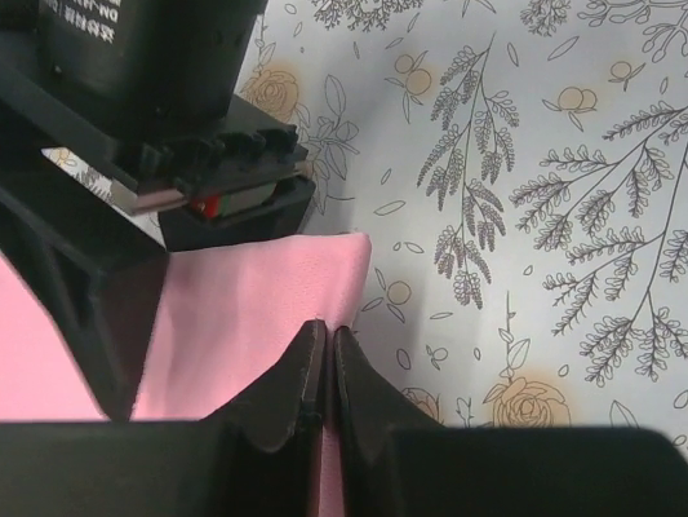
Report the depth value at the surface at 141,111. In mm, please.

~131 mm.

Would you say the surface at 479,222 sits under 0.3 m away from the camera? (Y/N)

Y.

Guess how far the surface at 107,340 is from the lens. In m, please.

~0.134 m.

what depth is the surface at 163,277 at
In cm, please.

~13.6 cm.

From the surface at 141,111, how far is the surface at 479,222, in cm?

~12.6 cm.

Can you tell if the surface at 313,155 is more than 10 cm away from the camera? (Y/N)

Y.

